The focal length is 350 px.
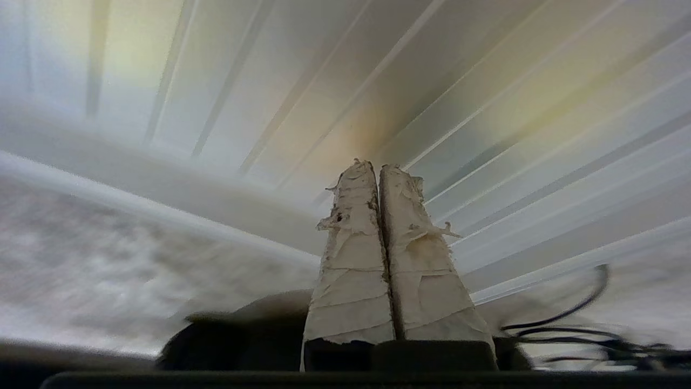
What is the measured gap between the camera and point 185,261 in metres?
0.361

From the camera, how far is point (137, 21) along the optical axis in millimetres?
174

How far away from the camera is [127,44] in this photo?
7.13 inches

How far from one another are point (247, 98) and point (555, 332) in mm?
594

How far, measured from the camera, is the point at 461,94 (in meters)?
0.209

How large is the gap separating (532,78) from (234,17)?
0.548 feet

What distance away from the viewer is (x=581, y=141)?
9.29 inches

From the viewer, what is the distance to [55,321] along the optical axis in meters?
0.512

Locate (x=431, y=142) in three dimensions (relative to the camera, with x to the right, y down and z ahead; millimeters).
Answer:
(58, -38, 240)

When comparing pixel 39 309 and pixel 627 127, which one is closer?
pixel 627 127

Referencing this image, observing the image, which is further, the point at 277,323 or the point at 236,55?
the point at 277,323

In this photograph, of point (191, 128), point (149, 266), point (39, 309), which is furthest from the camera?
point (39, 309)

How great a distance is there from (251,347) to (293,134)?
1.389 feet

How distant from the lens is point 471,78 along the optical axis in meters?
0.201

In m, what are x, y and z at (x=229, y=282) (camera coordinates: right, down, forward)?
(-0.136, 0.099, 0.404)

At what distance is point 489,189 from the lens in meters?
0.274

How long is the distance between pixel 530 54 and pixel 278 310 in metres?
0.433

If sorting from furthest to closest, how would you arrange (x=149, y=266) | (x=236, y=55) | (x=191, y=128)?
(x=149, y=266)
(x=191, y=128)
(x=236, y=55)

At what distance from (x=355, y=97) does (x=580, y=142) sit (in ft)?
0.521

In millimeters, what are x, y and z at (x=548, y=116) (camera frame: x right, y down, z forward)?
(128, -51, 220)

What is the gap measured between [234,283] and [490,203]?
296 mm

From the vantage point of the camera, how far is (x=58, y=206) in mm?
279

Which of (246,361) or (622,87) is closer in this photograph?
(622,87)
